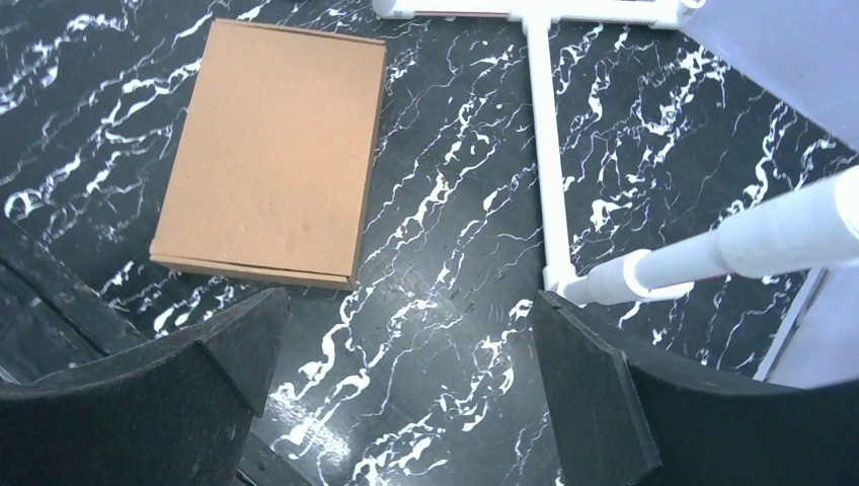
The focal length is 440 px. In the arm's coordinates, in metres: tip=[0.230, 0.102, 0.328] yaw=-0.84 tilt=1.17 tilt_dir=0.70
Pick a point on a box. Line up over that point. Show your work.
Box: at (260, 222)
Spot straight below the gripper: (398, 355)
Gap right in the picture ≈ -0.130 m
Gap up in the picture ≈ 0.118 m
Picture right, in the arm's axes = (cos(yaw), sin(yaw)) = (cos(-0.84), sin(-0.84)) = (0.667, -0.745)
Picture up, in the arm's axes = (-sin(yaw), cos(yaw)) = (0.745, 0.667)
Move = gap right × picture right + gap up × picture up = -0.130 × (0.667, -0.745) + 0.118 × (0.745, 0.667) = (0.001, 0.176) m
Goal = tip + move = (0.230, 0.102) + (0.001, 0.176) = (0.231, 0.278) m
Length of the move = √(0.001² + 0.176²) = 0.176 m
Lined up already (within 0.02 m)? 0.176 ≥ 0.02, so no
